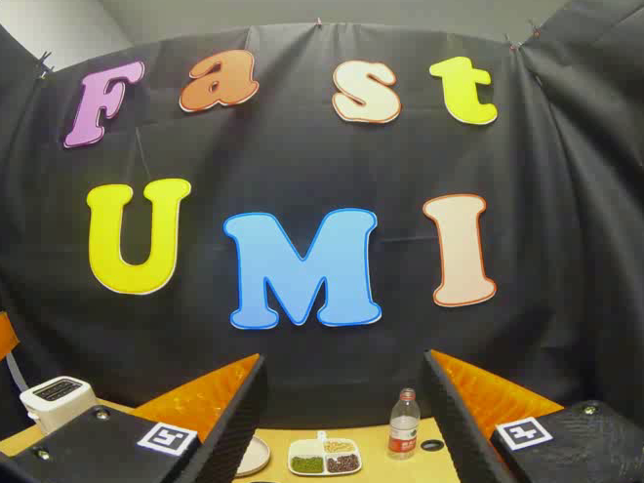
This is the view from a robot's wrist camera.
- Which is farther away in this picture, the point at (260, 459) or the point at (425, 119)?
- the point at (425, 119)
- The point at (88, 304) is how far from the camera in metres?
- roughly 0.712 m
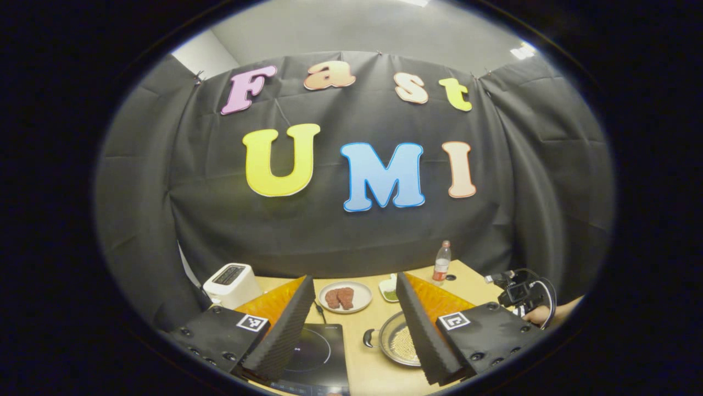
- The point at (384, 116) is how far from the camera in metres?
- roughly 0.709 m
